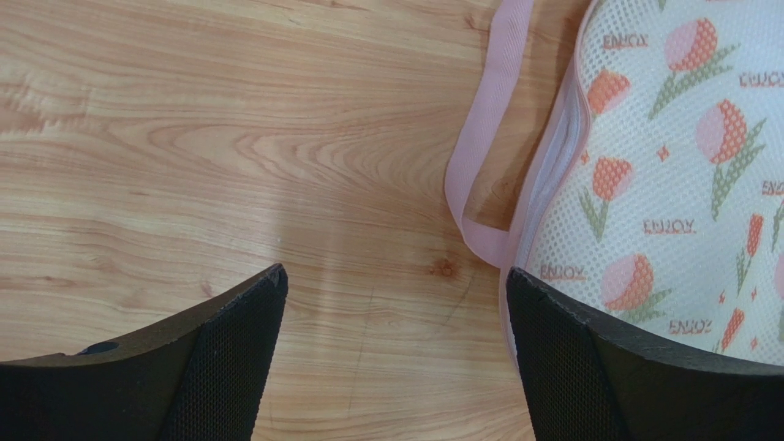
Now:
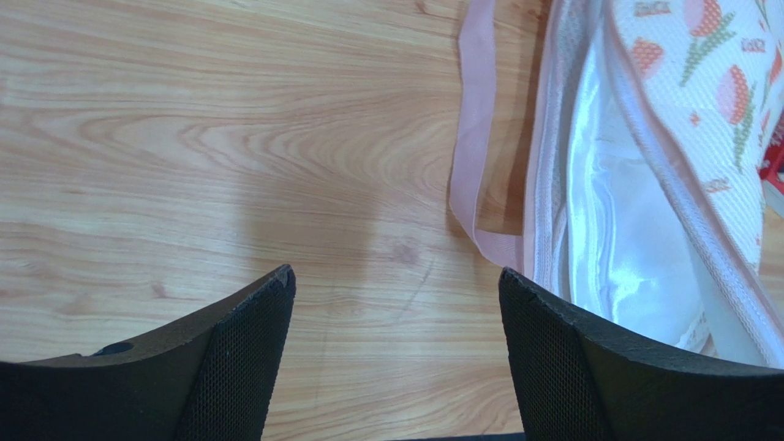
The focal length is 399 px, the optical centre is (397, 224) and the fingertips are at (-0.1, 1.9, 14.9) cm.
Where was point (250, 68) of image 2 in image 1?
[302, 81]
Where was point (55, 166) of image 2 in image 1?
[125, 170]
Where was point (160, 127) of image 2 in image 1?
[217, 136]
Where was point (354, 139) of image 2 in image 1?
[398, 151]
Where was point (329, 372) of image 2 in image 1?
[363, 383]
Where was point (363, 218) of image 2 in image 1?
[404, 230]
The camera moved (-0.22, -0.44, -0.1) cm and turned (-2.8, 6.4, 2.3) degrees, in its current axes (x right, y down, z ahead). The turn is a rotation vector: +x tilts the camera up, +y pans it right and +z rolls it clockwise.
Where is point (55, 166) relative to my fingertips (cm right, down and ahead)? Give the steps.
Match in image 1: (125, 170)
Lens distortion: small
With the camera's turn undone = (125, 170) rotated by (2.8, -6.4, -2.3) degrees = (49, 157)
Parallax in y = 157 - 166 = -9 px, too small to triangulate
Depth ≈ 18.6 cm
Right of the camera ≈ -16.2 cm
Down from the camera ≈ -2.7 cm
Offset = (right, down, depth) - fingertips = (-16.2, -2.7, 18.6) - (-0.1, 1.9, 14.9) = (-16.1, -4.6, 3.7) cm
Is that point where the fingertips would close? no
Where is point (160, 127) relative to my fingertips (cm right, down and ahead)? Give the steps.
Match in image 1: (217, 136)
Lens distortion: small
With the camera's turn undone = (217, 136) rotated by (2.8, -6.4, -2.3) degrees = (153, 118)
Parallax in y = 118 - 127 = -9 px, too small to triangulate
Depth ≈ 19.6 cm
Right of the camera ≈ -11.8 cm
Down from the camera ≈ -4.8 cm
Offset = (right, down, depth) - fingertips = (-11.8, -4.8, 19.6) - (-0.1, 1.9, 14.9) = (-11.7, -6.7, 4.7) cm
Is that point where the fingertips would close? no
